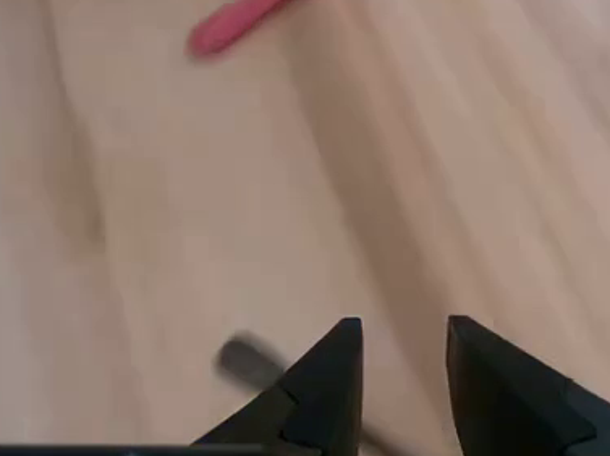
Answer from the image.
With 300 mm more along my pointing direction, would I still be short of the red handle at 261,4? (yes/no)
no
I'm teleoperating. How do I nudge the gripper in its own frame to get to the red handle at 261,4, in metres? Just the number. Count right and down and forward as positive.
-0.065, -0.079, 0.220
